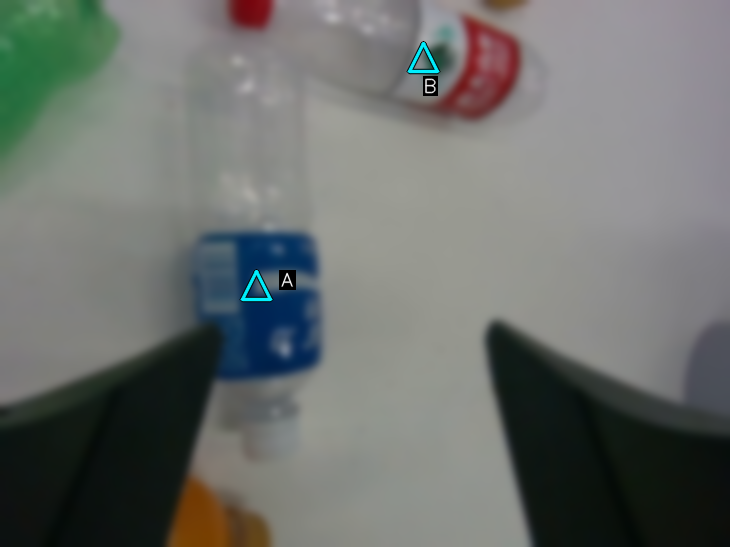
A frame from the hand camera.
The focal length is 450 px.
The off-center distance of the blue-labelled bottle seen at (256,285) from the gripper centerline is 45 mm left.
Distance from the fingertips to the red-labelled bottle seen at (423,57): 202 mm.
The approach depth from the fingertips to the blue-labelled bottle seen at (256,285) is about 54 mm.
